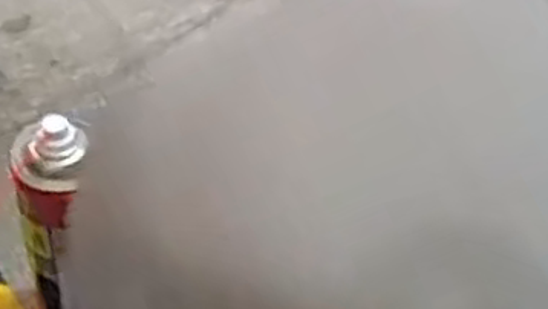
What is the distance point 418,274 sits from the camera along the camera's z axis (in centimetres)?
22.7

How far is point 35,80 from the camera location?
3.158 ft

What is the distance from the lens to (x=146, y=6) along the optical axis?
3.428 feet

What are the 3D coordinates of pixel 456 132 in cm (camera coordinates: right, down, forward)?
(4.2, -0.5, 24.0)

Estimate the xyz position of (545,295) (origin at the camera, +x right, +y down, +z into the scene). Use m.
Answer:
(0.061, 0.032, 0.238)

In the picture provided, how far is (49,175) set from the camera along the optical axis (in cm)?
63.4

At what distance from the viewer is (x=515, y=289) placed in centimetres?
23.4

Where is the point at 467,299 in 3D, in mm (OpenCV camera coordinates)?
(43, 32, 231)

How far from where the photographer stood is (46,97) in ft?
3.110

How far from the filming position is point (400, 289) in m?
0.228

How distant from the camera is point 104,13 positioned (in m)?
1.027

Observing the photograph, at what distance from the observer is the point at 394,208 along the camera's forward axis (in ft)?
0.750
